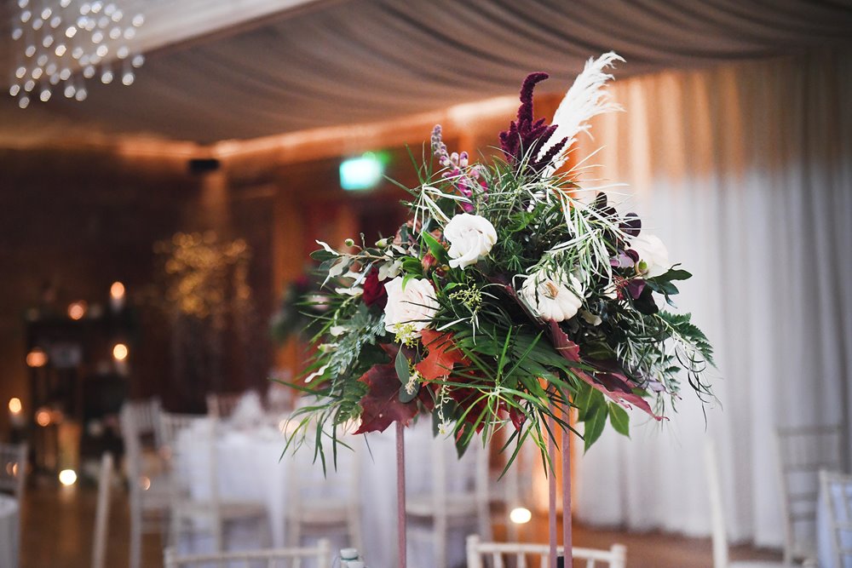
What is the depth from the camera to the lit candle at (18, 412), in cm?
843.0
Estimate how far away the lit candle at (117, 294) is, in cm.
932.8
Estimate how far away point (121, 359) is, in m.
9.305
